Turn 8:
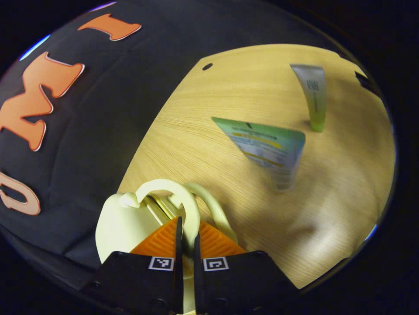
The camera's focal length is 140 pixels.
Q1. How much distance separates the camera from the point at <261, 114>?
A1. 30.2 cm

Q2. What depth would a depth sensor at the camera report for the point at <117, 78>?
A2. 40.7 cm

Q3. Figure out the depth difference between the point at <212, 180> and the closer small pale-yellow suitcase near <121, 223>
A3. 16.5 cm

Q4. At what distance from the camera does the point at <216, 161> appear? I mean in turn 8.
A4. 32.0 cm

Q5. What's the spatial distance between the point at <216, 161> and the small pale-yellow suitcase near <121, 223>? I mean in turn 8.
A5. 23.9 cm

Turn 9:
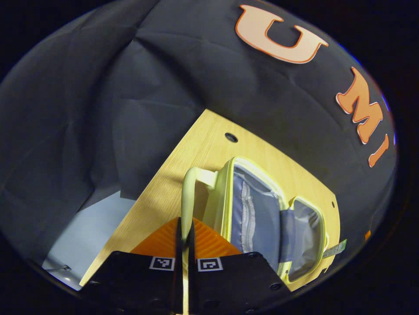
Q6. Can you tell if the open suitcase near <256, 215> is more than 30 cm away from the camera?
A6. No

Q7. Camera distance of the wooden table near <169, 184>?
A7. 25.0 cm

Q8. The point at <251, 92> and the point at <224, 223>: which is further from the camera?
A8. The point at <251, 92>

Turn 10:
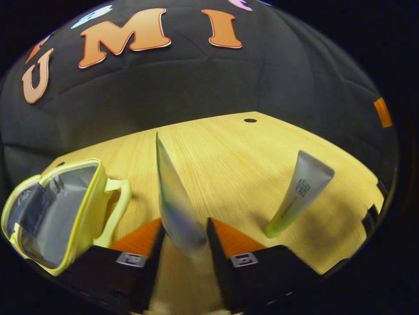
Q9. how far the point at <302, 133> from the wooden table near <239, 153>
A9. 30.8 cm

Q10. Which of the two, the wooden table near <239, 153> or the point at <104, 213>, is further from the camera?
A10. The wooden table near <239, 153>

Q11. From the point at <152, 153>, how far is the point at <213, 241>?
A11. 32.9 cm

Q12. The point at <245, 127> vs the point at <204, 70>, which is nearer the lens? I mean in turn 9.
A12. The point at <204, 70>

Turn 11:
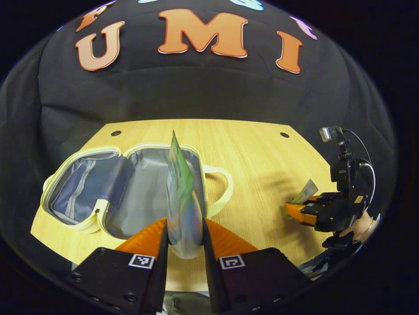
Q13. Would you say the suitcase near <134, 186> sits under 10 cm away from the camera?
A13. No

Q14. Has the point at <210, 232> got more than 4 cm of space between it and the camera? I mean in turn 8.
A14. Yes

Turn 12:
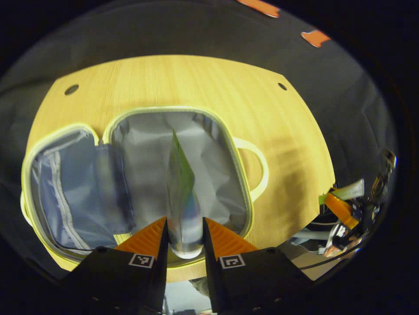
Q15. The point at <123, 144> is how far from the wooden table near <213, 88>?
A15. 31.6 cm

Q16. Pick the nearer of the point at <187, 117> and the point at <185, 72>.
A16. The point at <187, 117>

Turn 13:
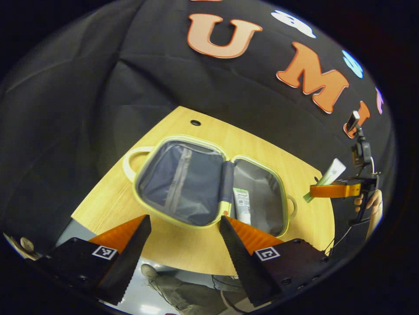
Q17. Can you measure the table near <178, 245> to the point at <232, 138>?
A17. 60.9 cm

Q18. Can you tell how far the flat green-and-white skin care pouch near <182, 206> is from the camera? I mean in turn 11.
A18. 10.3 cm

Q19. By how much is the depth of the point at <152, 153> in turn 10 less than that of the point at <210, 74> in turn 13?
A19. 21.9 cm

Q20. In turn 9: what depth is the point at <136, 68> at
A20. 37.3 cm

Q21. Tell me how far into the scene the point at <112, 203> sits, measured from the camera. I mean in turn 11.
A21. 23.2 cm

